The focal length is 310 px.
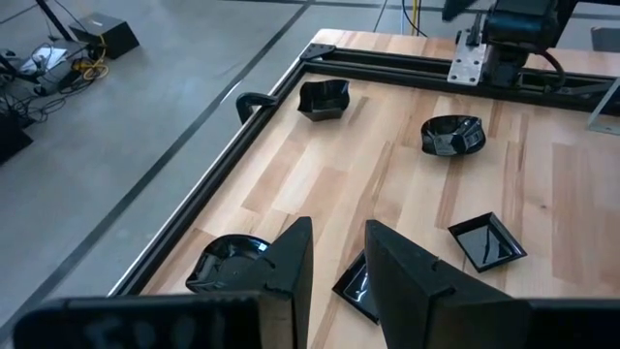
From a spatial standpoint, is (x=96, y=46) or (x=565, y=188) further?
(x=96, y=46)

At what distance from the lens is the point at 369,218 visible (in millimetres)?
422

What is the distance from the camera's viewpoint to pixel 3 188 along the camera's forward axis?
72.77 inches

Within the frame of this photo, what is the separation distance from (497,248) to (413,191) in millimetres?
124

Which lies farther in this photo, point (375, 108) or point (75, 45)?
point (75, 45)

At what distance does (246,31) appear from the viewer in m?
2.711

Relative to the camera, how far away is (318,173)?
1.590 feet

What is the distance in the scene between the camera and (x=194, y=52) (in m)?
2.607

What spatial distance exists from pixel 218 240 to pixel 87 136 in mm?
2195

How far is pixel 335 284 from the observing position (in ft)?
1.181

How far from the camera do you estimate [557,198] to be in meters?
0.403

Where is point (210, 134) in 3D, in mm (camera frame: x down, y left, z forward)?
(-261, 621, 1907)

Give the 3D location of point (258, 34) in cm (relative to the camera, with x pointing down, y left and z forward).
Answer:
(-121.3, 46.3, 265.5)

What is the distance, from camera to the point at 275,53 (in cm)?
240.5

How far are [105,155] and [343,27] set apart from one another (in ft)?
6.413

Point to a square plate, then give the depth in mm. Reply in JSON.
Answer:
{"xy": [356, 285], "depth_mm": 357}

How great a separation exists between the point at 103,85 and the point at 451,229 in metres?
2.868

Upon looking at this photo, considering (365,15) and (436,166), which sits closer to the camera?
(436,166)
